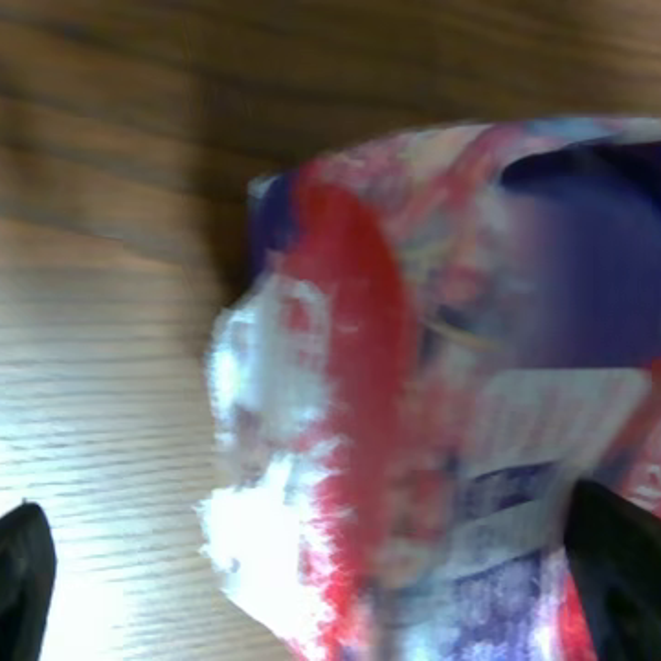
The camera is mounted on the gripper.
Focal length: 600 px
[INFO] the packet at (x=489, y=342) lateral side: right
